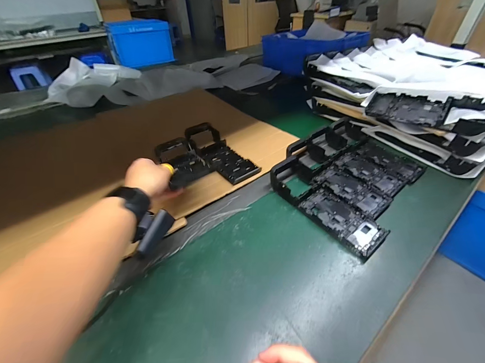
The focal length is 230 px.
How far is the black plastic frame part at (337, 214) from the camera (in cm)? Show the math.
Edge pixels: (275, 165), (378, 248)
True size ≈ 23.6 cm
Size in the image = √((378 - 275)² + (248 - 165)²) = 132 px
Distance = focal length · true size / size in the image = 230 · 23.6 / 132 = 41.1 cm
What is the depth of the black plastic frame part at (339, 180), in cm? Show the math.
Edge pixels: (295, 144), (391, 197)
True size ≈ 22.1 cm
Size in the image = √((391 - 295)² + (197 - 144)²) = 110 px
Distance = focal length · true size / size in the image = 230 · 22.1 / 110 = 46.2 cm
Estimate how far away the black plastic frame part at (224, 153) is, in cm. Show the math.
Edge pixels: (189, 127), (248, 178)
True size ≈ 17.9 cm
Size in the image = √((248 - 189)² + (178 - 127)²) = 78 px
Distance = focal length · true size / size in the image = 230 · 17.9 / 78 = 52.8 cm
